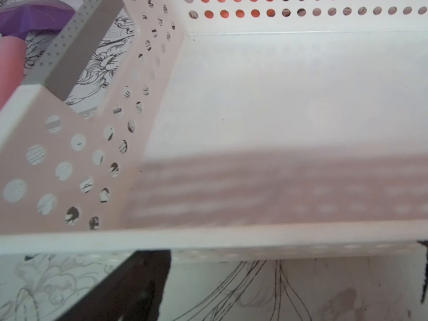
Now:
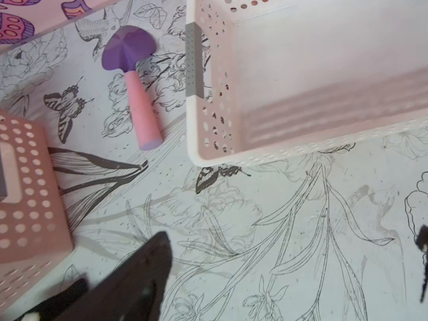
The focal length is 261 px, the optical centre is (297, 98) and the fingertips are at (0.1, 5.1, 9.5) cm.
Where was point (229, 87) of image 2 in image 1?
[143, 109]
